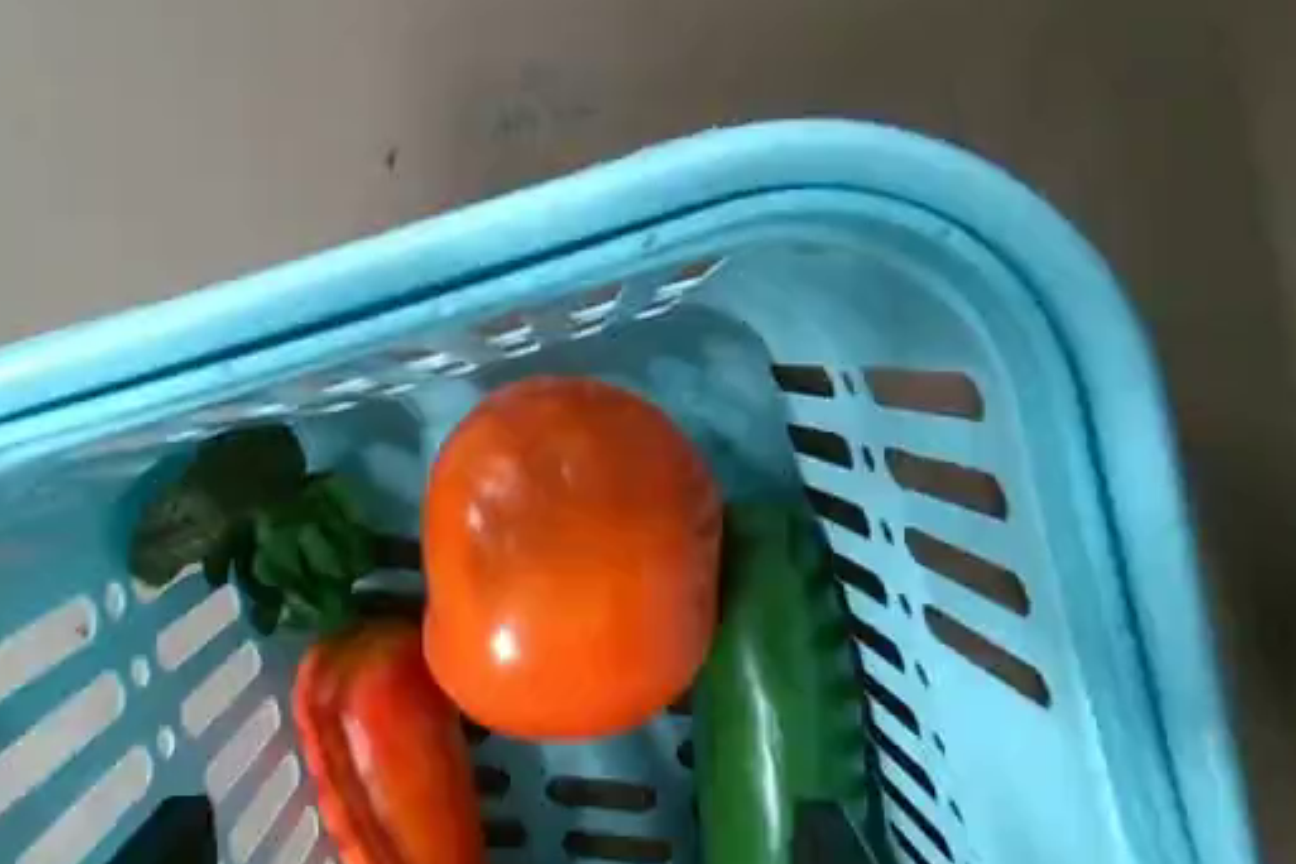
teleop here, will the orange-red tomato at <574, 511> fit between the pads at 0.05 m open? no
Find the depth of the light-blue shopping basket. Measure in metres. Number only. 0.175
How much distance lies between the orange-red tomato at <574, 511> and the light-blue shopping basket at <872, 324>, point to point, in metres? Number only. 0.070
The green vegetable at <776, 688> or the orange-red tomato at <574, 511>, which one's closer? orange-red tomato
